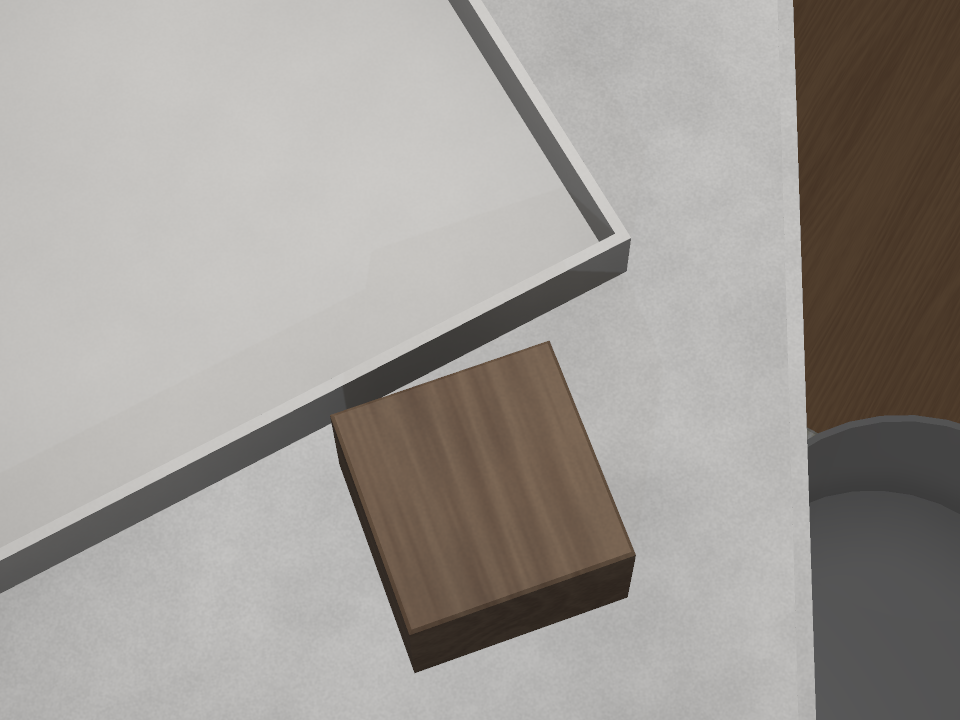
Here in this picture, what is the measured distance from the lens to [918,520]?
1.114 meters

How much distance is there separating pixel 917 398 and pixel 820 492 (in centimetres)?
70.5

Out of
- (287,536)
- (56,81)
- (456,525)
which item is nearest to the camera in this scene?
(456,525)

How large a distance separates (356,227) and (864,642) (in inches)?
23.00

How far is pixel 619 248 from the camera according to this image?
0.555 m

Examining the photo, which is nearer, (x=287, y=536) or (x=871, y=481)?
(x=287, y=536)

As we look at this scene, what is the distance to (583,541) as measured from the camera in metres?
0.509

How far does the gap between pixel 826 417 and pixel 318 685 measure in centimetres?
128.7

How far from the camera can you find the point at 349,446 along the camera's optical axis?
517 millimetres

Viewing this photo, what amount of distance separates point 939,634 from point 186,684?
628 millimetres

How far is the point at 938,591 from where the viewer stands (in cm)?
110.1

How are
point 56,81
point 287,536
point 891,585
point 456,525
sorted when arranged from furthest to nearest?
point 891,585, point 56,81, point 287,536, point 456,525

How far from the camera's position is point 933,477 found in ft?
3.578

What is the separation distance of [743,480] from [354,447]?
0.318ft

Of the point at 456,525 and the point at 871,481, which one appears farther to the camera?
the point at 871,481

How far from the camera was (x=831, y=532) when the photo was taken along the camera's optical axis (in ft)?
3.648

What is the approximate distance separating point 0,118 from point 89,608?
0.129m

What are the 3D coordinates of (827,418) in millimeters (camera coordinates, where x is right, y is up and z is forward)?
(265, -45, 1785)

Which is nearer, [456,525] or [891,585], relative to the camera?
[456,525]

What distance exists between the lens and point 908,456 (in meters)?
1.074

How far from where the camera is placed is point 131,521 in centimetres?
54.6

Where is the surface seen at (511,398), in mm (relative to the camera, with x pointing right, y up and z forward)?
(7, -9, 521)

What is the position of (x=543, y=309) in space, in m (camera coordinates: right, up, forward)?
(0.015, 0.012, 0.564)
